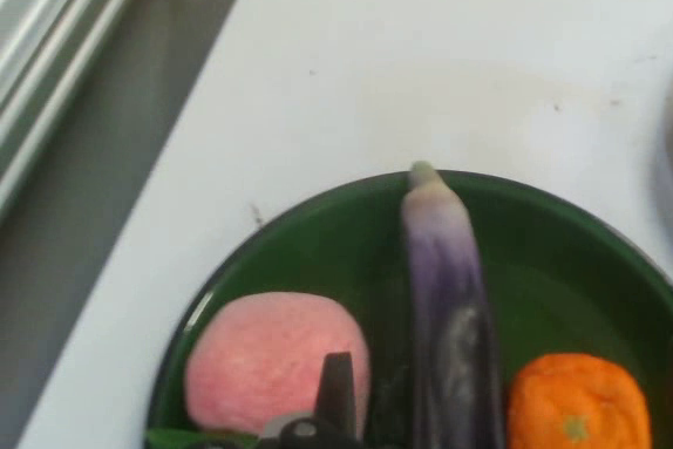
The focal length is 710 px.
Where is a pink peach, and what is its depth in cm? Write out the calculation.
Pixel: (265, 358)
Endpoints: (187, 362), (370, 365)
Span in pixels = sqrt((370 - 187)**2 + (365 - 362)**2) = 183 px
Actual span ~ 6.7 cm
Depth = focal length * actual span / span in pixels = 710 * 6.7 / 183 = 26.0 cm
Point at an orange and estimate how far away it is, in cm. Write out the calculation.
Pixel: (578, 416)
Endpoints: (508, 418), (648, 412)
Span in pixels = sqrt((648 - 508)**2 + (418 - 412)**2) = 140 px
Actual span ~ 4.8 cm
Depth = focal length * actual span / span in pixels = 710 * 4.8 / 140 = 24.3 cm
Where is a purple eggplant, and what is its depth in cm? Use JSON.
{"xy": [447, 315], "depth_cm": 26.4}
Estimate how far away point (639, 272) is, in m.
0.29
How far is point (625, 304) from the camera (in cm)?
29.5
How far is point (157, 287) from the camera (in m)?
0.33
